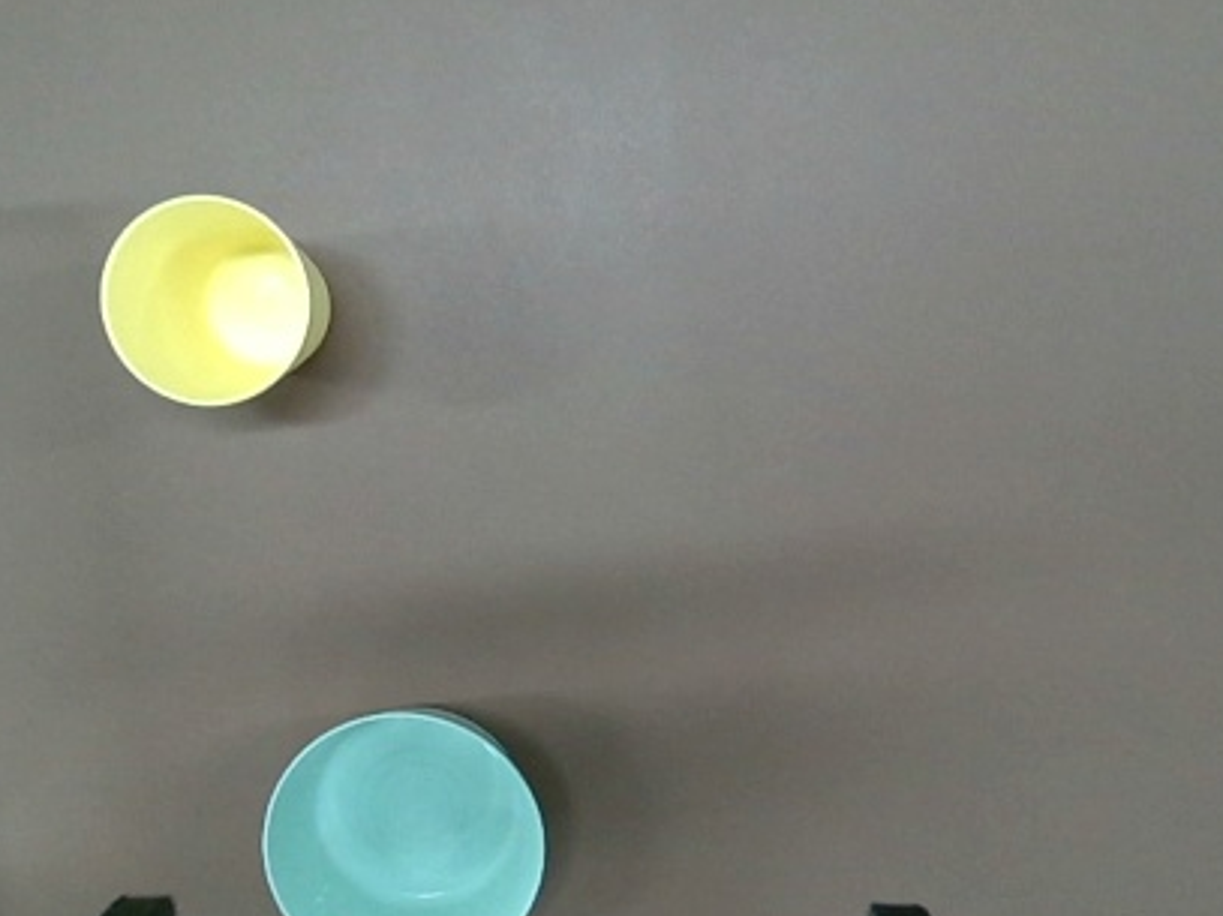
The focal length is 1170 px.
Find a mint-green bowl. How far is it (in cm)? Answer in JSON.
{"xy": [401, 821], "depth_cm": 54.3}
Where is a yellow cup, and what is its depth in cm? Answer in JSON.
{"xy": [214, 304], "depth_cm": 49.9}
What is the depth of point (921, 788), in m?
0.54
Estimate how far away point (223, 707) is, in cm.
53.5
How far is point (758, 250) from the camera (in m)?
0.50
